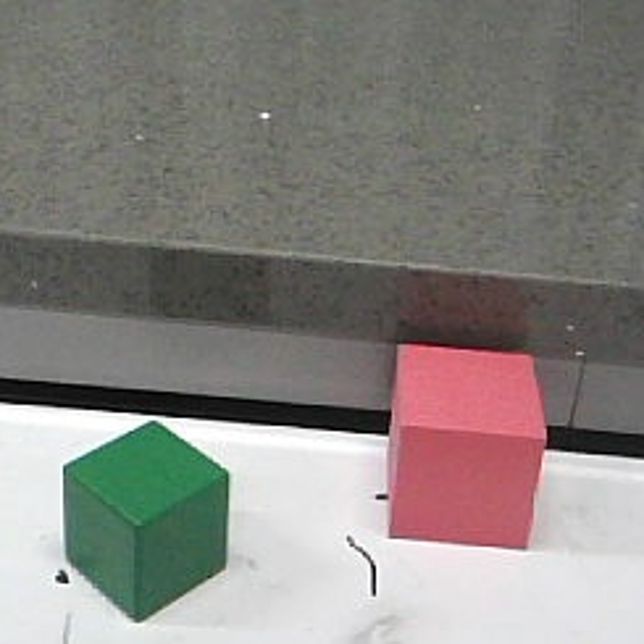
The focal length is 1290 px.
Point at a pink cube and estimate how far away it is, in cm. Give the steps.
Pixel: (466, 432)
Edges: (457, 542), (475, 351)
Size in the image = √((475 − 457)² + (542 − 351)²) = 192 px
True size ≈ 8.2 cm
Depth = focal length × true size ÷ size in the image = 1290 × 8.2 ÷ 192 = 55.1 cm
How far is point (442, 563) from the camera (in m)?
0.540
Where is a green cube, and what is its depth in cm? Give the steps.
Pixel: (145, 503)
Edges: (72, 563), (219, 467)
Size in the image = √((219 − 72)² + (563 − 467)²) = 176 px
True size ≈ 7.2 cm
Depth = focal length × true size ÷ size in the image = 1290 × 7.2 ÷ 176 = 52.8 cm
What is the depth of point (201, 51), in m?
0.791
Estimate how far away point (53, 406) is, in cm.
62.3
